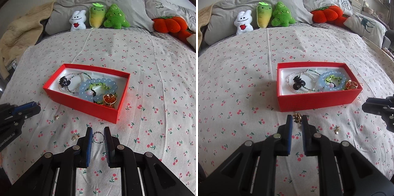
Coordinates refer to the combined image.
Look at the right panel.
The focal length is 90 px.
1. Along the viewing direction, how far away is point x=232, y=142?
Approx. 13.7 cm.
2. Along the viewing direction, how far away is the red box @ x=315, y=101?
Approx. 17.0 cm.
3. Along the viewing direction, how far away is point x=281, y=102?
Approx. 16.0 cm.
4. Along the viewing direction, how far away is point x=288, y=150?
Approx. 6.5 cm.
